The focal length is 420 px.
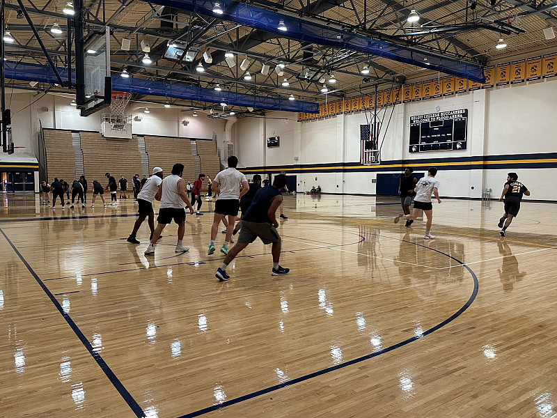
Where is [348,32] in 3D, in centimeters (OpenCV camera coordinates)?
(307, -775, 1848)

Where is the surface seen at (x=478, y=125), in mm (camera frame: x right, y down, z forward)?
(12927, -5420, 27272)

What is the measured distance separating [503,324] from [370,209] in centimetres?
1600

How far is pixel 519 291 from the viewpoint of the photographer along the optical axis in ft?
17.2

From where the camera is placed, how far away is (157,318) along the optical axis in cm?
423

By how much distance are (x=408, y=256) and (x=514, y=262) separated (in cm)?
170

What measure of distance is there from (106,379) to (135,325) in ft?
3.66

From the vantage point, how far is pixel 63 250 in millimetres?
8254

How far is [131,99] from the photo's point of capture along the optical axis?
38.7 metres

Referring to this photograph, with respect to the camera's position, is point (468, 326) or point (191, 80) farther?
point (191, 80)

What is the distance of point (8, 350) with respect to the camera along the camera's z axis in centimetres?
338

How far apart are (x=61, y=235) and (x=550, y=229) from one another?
13090 mm

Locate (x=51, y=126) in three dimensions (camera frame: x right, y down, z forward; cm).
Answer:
(-1986, -721, 3649)

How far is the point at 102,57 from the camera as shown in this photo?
32.3 feet

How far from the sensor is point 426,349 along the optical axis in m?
3.47

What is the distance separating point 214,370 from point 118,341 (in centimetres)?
105

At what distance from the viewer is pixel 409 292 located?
5.25m

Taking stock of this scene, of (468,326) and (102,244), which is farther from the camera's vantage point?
(102,244)

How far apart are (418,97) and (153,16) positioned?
1979 centimetres

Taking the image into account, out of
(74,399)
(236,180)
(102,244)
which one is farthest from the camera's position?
(102,244)

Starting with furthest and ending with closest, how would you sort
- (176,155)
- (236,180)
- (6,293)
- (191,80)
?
(176,155) > (191,80) > (236,180) > (6,293)

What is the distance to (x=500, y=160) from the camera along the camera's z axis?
2645 cm

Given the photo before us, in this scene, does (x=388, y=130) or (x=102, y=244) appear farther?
(x=388, y=130)
